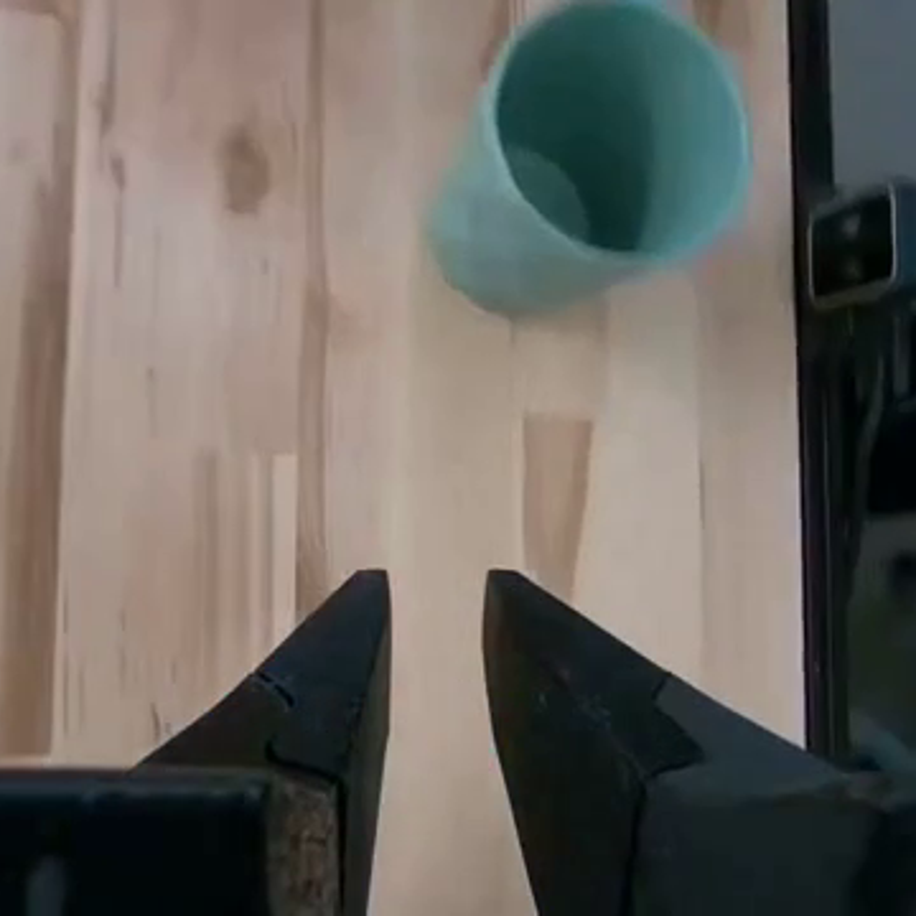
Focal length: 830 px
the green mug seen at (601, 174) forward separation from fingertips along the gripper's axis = 253 millimetres
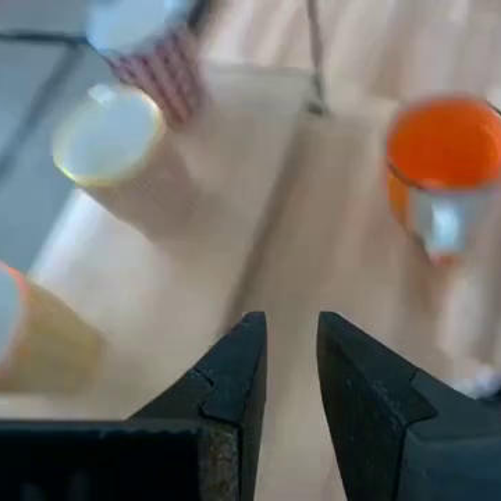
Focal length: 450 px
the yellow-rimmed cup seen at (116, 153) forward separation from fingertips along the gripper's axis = 236 millimetres
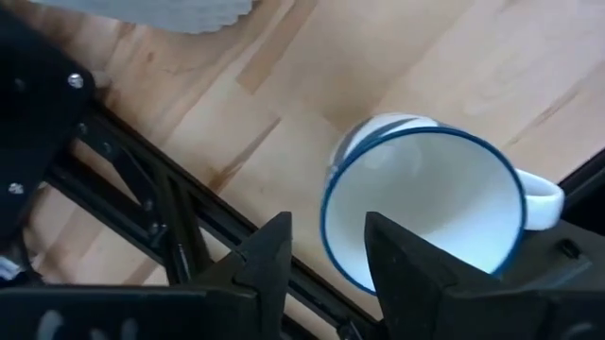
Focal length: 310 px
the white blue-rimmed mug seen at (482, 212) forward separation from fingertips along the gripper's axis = 29 millimetres
